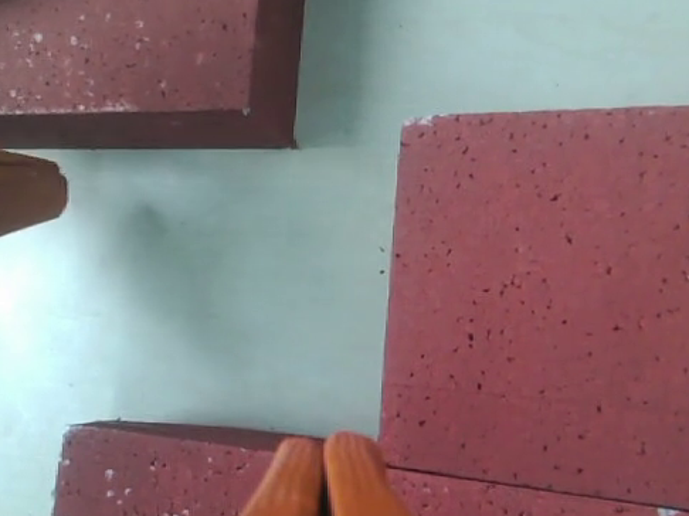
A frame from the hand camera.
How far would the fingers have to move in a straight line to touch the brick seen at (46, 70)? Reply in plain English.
From the fingertips, the distance to the brick seen at (46, 70) comes to 245mm.

